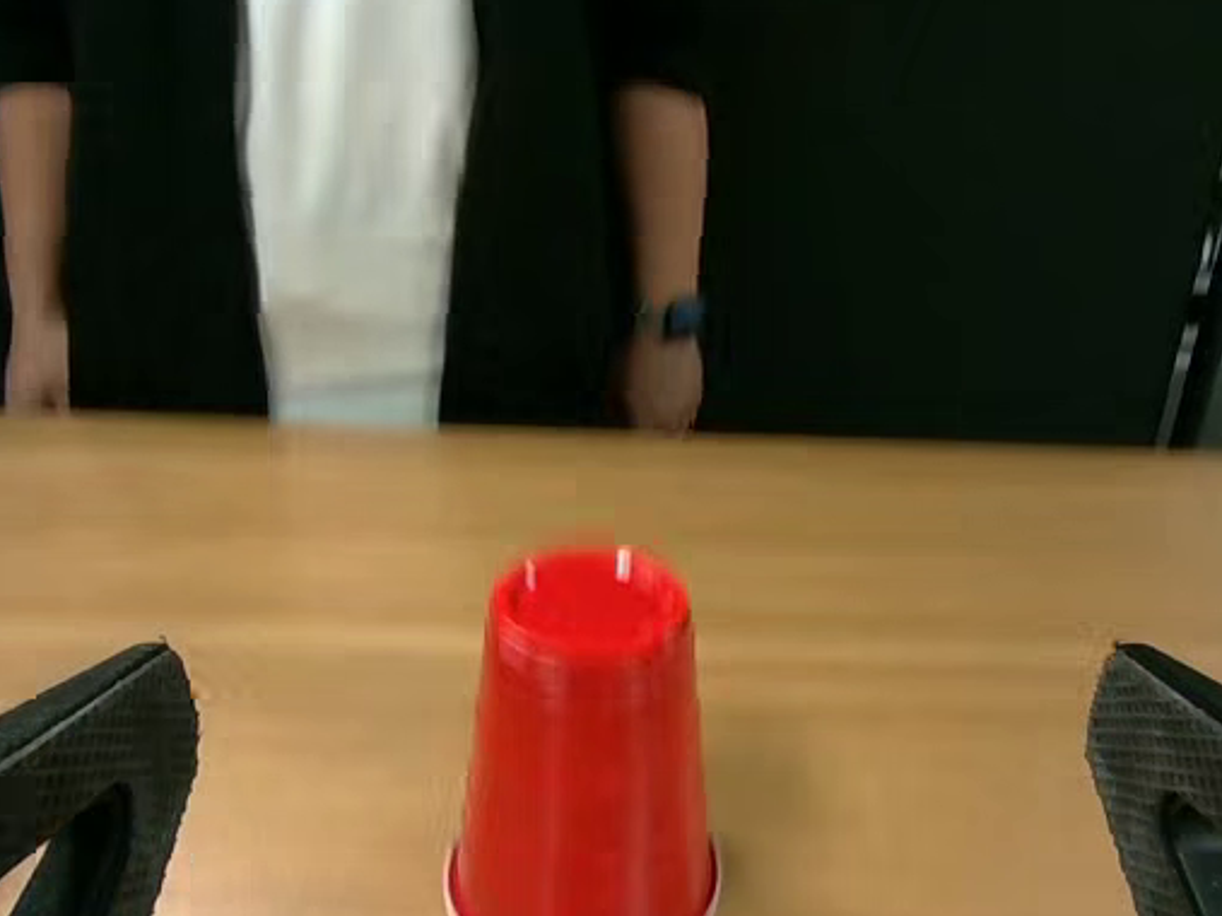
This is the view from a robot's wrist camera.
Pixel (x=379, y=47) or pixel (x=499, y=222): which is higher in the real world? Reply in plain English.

It's pixel (x=379, y=47).

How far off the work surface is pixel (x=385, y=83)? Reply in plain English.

Its height is 9.2 in.

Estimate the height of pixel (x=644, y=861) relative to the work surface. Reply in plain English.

Its height is 1.7 in.

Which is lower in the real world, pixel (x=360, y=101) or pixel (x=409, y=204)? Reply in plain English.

Pixel (x=409, y=204) is lower.

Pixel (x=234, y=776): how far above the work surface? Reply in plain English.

Its height is 0.0 in.

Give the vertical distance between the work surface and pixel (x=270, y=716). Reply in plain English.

It's 0.0 in up.

